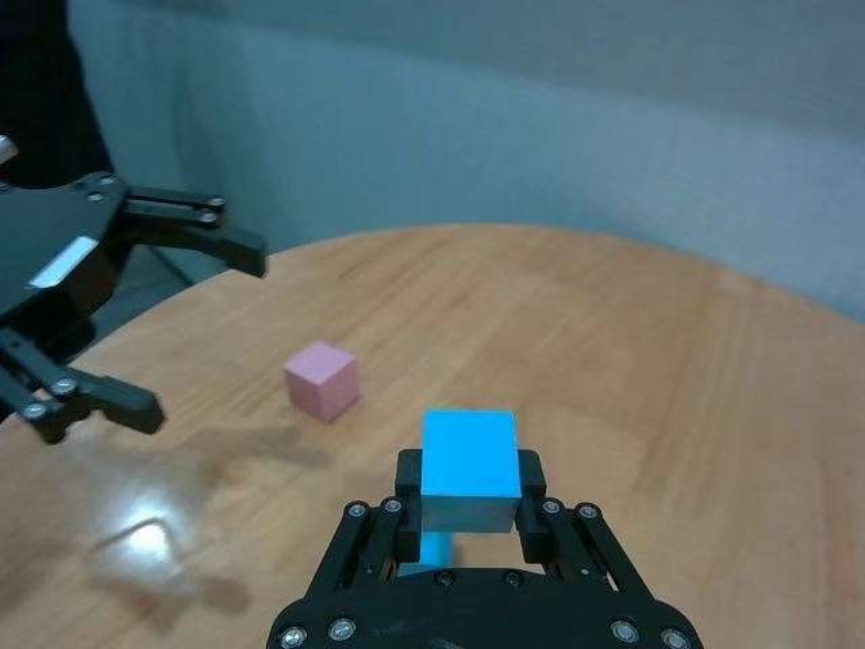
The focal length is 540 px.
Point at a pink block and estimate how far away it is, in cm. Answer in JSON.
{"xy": [322, 381], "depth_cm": 29.6}
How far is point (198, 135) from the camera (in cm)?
124.5
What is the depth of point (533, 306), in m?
0.412
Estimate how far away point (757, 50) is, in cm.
38.2
